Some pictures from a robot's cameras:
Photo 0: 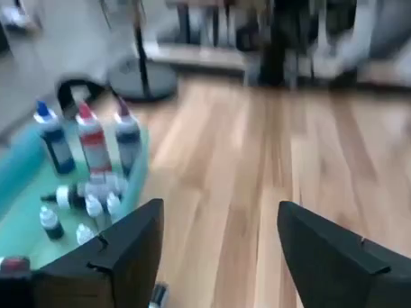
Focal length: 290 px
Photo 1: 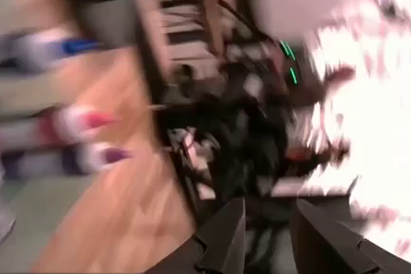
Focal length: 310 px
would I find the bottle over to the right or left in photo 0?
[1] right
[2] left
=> 2
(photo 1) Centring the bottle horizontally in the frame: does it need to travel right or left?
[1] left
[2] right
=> 2
